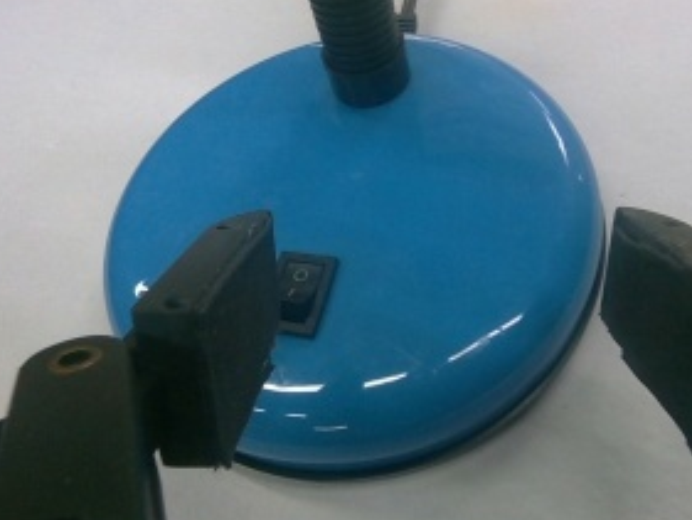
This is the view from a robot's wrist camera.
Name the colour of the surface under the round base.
White or light grey
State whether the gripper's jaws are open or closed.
The gripper's jaws are open.
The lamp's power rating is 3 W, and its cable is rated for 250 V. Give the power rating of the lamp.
3 W
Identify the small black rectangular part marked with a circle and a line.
It is a rocker switch.
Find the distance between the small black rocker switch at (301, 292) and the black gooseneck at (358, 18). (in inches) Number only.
2.8
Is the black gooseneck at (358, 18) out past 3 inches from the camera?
Yes.
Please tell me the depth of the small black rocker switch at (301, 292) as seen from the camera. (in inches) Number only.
5.0
